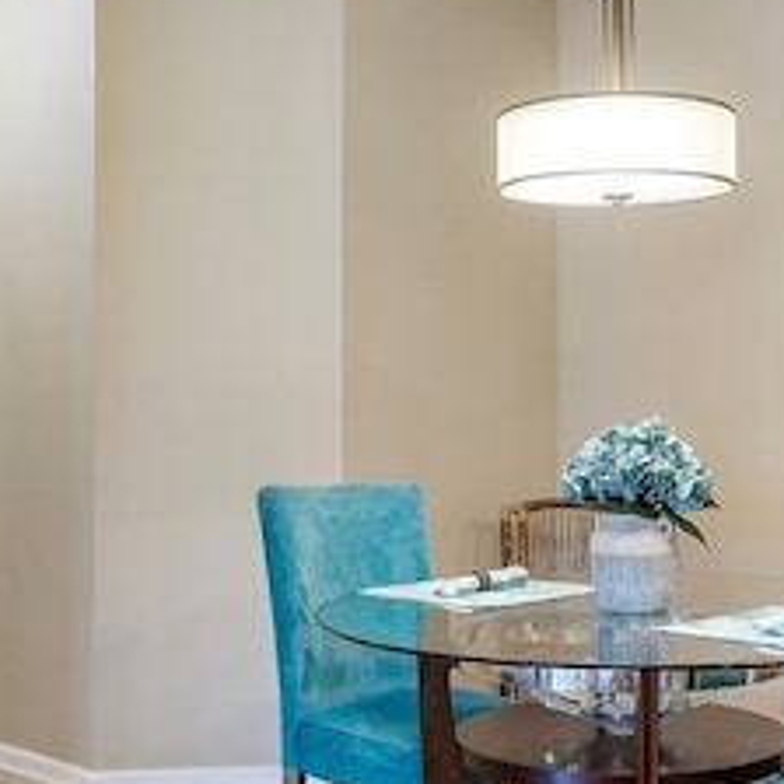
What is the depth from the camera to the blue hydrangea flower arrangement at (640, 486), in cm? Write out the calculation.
Opposite edges: (568, 458), (718, 505)
True size across the line of sight: about 28.8 cm
Size in the image = sqrt((718 - 568)^2 + (505 - 458)^2) = 157 px
Focal length: about 1340 px
Distance from the camera = focal length * true size / size in the image = 1340 * 28.8 / 157 = 245.8 cm
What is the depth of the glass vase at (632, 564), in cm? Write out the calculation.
Opposite edges: (632, 514), (632, 616)
True size across the line of sight: about 19.5 cm
Size in the image = 616 - 514 = 102 px
Distance from the camera = focal length * true size / size in the image = 1340 * 19.5 / 102 = 256.2 cm
